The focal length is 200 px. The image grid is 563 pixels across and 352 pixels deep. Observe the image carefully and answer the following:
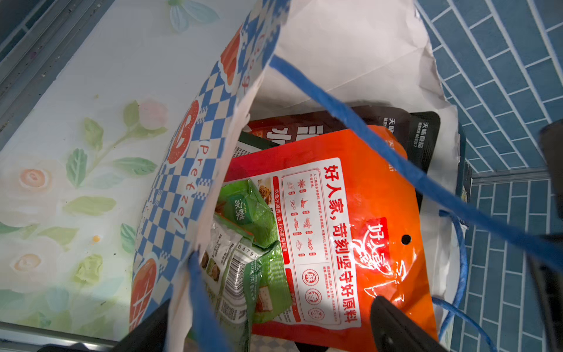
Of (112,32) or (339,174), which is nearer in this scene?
(339,174)

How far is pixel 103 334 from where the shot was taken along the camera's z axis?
0.267 meters

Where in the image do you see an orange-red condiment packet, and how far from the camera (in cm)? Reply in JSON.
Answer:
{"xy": [350, 213], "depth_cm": 15.2}

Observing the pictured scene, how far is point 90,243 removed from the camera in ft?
0.878

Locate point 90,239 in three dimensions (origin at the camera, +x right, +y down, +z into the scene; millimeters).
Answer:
(-253, 67, 268)

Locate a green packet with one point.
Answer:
(253, 213)

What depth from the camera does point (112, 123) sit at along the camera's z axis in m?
0.290

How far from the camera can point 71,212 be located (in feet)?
0.859

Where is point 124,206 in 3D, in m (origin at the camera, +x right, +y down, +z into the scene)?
(-0.221, 0.027, 0.287)

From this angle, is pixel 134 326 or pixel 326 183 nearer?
pixel 134 326

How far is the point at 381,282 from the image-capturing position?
0.147 meters

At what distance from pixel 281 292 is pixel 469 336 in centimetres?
88.6

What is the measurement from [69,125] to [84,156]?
4.3 cm

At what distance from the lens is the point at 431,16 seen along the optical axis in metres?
0.431

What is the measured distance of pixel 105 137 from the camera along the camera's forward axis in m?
0.285

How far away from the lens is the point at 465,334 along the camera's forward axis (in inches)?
25.88

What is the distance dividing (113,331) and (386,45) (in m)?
0.432

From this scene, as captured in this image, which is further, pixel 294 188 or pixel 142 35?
pixel 142 35

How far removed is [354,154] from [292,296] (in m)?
0.117
